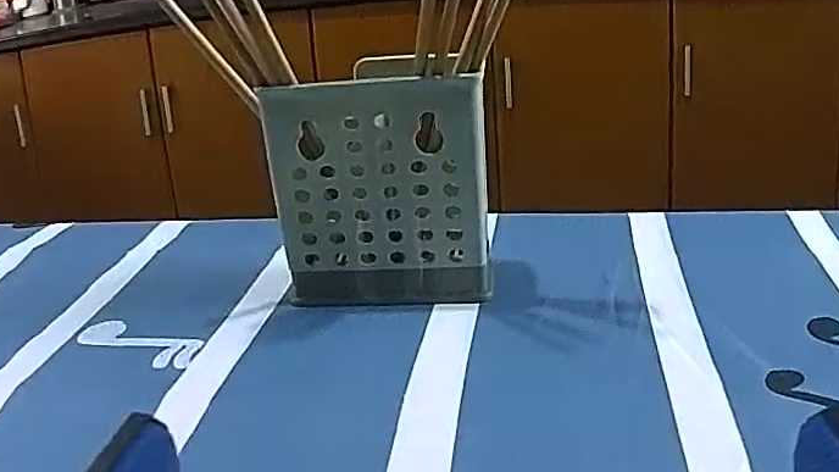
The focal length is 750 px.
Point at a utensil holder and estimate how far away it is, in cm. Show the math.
Pixel: (372, 159)
Edge pixels: (272, 184), (486, 177)
Apparent size = √((486 - 272)² + (184 - 177)²) = 214 px
True size ≈ 12.9 cm
Distance from the camera = focal length × true size / apparent size = 750 × 12.9 / 214 = 45.2 cm
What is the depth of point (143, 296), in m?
0.483
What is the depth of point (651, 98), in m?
1.559
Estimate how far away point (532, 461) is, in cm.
31.8
